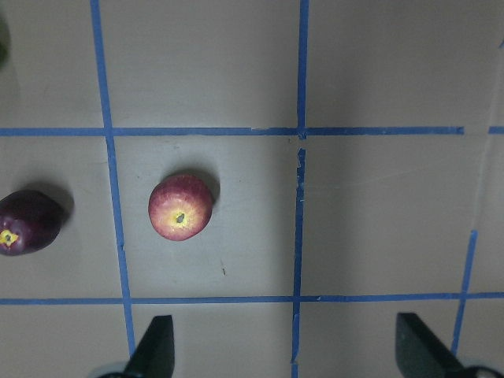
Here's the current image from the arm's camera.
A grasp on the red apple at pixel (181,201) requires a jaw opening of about 77 mm.
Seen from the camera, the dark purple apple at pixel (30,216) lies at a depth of 413 mm.
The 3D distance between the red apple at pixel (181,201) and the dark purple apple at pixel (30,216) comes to 173 mm.
